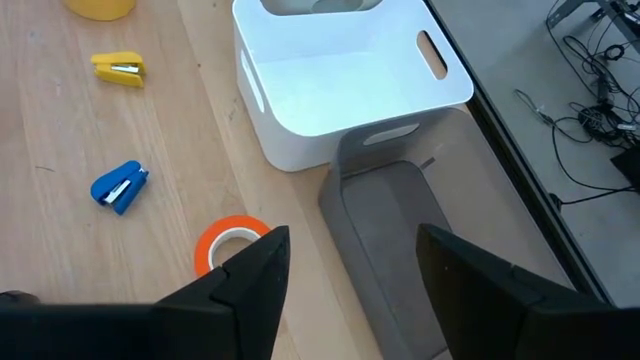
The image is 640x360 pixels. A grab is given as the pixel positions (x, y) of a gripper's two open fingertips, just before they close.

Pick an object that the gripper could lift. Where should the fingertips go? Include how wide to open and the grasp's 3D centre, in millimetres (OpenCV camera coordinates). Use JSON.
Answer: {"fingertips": [[206, 217], [235, 256]], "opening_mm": 39, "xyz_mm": [-79, 43, 255]}

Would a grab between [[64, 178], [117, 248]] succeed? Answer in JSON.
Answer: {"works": false, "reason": "slips"}

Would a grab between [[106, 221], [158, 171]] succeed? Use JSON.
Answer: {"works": true}

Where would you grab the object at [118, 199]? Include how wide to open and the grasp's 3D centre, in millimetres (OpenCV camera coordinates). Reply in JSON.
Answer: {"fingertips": [[94, 173], [150, 200]], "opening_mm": 47, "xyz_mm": [-154, 4, 249]}

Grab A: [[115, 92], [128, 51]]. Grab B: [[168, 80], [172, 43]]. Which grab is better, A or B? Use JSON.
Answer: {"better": "A", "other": "misses"}

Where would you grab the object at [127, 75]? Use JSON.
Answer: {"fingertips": [[119, 96], [125, 49]]}

